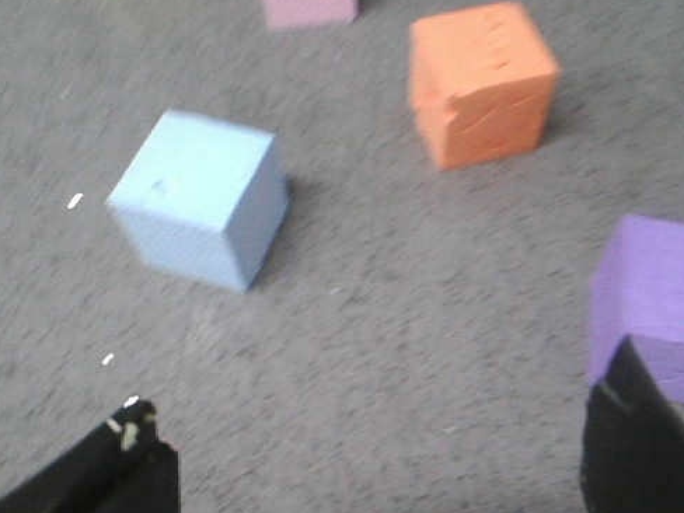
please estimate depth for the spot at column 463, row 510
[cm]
About 29.7 centimeters
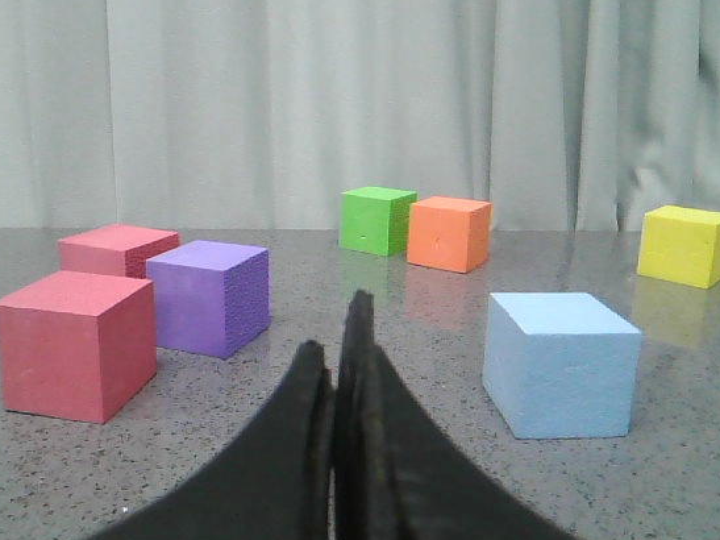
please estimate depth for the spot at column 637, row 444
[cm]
About 33.7 centimeters
